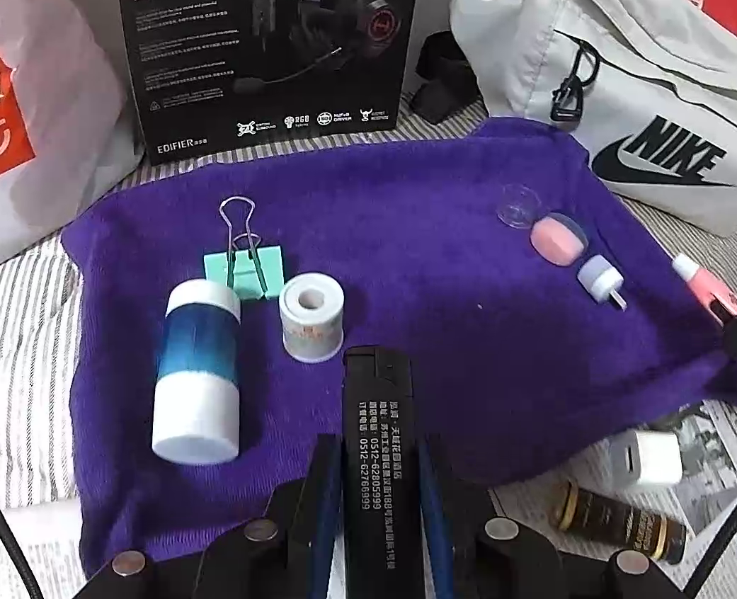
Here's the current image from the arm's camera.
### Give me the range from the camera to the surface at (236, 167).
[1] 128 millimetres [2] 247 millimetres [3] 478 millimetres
[2] 247 millimetres

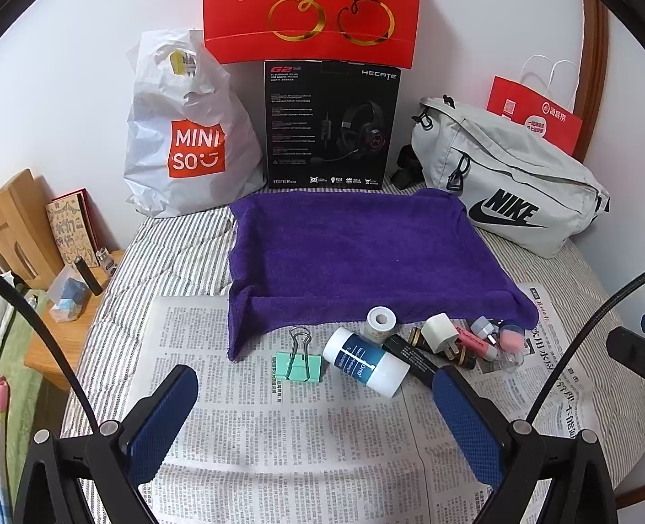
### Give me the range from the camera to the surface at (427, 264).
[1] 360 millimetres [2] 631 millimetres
[1] 360 millimetres

